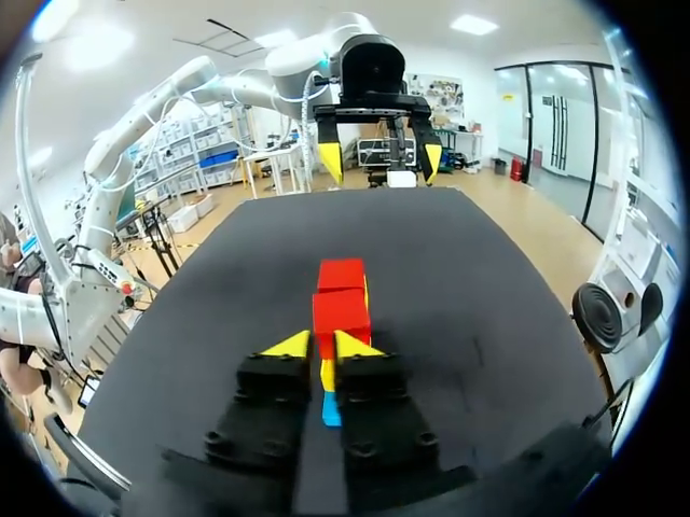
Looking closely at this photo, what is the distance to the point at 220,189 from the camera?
403.0 cm

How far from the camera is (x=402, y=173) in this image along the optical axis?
7.699 feet

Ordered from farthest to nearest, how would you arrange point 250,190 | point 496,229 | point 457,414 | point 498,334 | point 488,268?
point 250,190 → point 496,229 → point 488,268 → point 498,334 → point 457,414

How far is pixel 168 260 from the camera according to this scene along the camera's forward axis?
1.83 m

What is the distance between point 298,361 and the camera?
0.08m

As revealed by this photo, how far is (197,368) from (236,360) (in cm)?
5.4

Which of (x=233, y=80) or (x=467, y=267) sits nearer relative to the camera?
(x=467, y=267)

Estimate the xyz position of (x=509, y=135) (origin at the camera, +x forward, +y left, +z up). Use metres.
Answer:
(3.065, -3.616, 2.327)

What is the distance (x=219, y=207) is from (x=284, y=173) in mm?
1338

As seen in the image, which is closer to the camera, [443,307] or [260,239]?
[443,307]

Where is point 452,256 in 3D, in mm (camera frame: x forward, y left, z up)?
(337, -201, -11)

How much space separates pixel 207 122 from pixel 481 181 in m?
5.12

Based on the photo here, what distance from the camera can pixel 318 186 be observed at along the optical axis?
3266 mm

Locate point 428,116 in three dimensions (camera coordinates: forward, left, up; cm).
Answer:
(20.9, -11.2, 15.2)

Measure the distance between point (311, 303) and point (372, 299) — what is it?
0.263 ft

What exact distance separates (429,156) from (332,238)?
0.857ft

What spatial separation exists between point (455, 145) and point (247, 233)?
4505mm

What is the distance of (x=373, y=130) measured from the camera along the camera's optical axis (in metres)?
3.47

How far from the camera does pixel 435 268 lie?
12.56 inches

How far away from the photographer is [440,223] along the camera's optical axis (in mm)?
432

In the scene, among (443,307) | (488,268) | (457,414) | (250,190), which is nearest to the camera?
(457,414)

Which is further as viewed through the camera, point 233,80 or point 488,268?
point 233,80

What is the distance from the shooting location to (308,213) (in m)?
0.54
